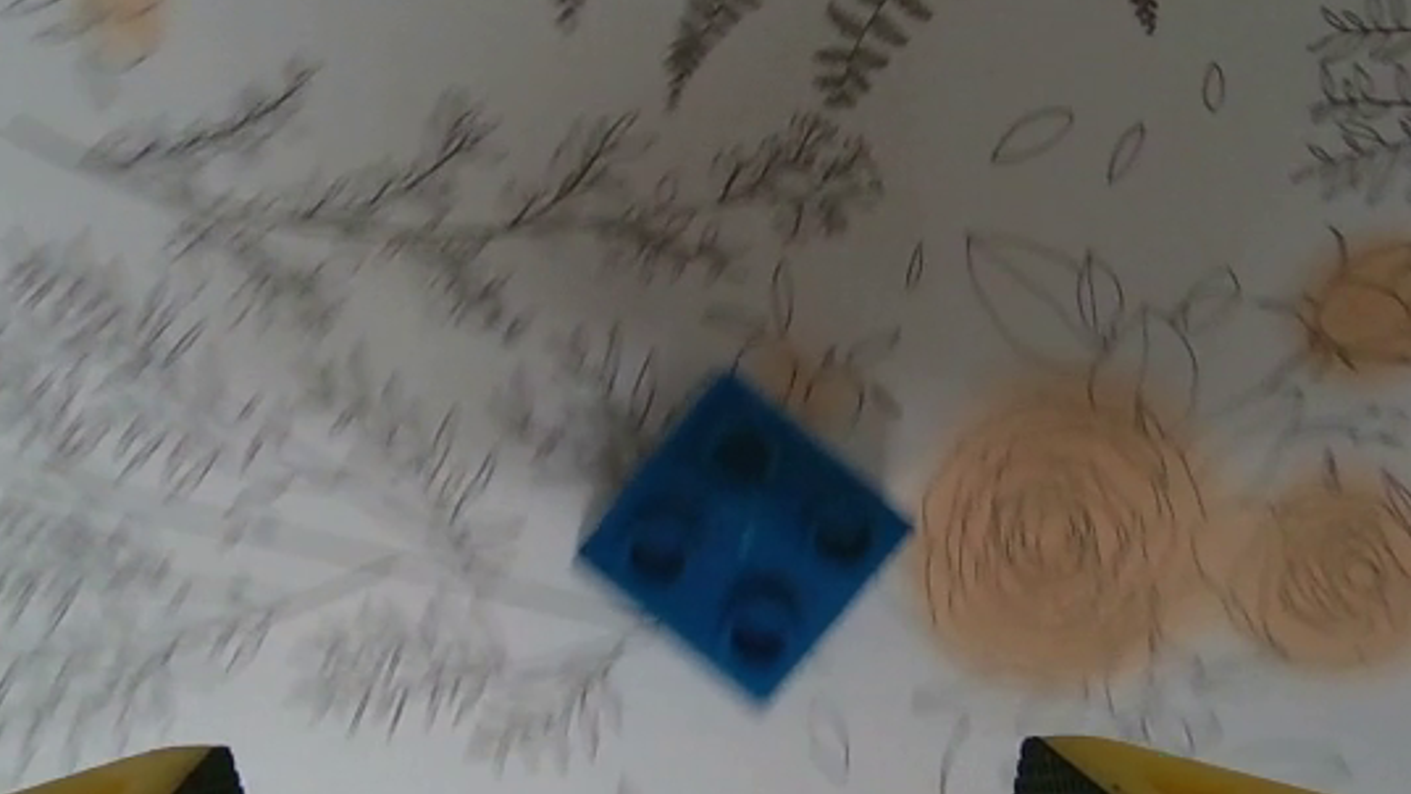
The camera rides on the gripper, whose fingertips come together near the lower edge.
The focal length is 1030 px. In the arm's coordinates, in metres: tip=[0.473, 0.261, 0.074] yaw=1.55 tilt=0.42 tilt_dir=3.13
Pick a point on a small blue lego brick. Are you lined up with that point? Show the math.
Small blue lego brick: at (742, 532)
Spot straight below the gripper: (629, 637)
Offset right in the image ≈ 0.015 m
Offset up in the image ≈ 0.018 m
Image right, in the arm's axes = (cos(yaw), sin(yaw)) = (cos(1.55), sin(1.55)) = (0.021, 1.000)
Image up, in the arm's axes = (-sin(yaw), cos(yaw)) = (-1.000, 0.021)
Move = offset right · image right + offset up · image up = 0.015 · (0.021, 1.000) + 0.018 · (-1.000, 0.021) = (-0.018, 0.015) m
Target = tip + move = (0.473, 0.261) + (-0.018, 0.015) = (0.455, 0.276) m
Length of the move = √((-0.018)² + 0.015²) = 0.023 m
Lined up (within 0.02 m)? 0.023 ≥ 0.02, so no
